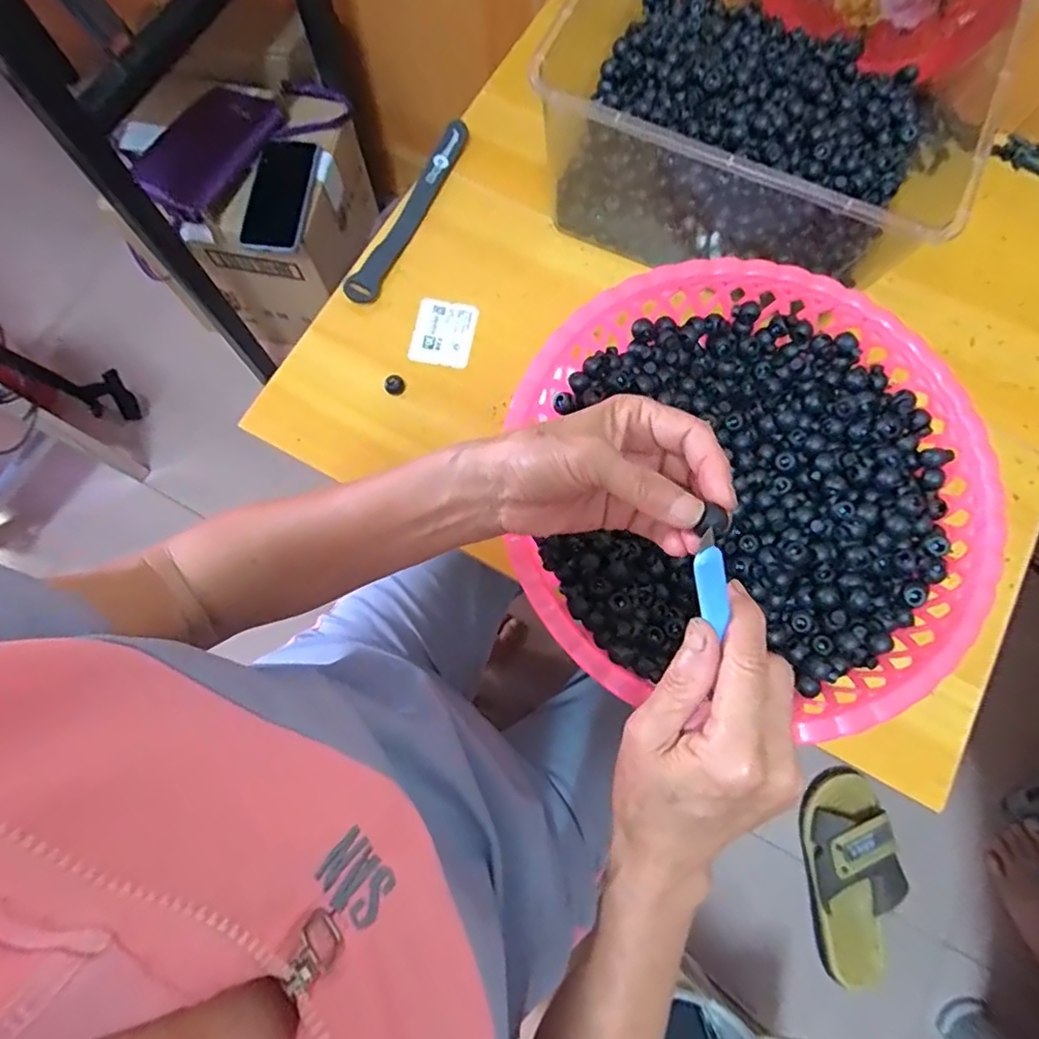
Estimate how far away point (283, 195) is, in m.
0.78
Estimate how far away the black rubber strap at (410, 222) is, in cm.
52.6
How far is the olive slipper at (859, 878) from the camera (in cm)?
81.6
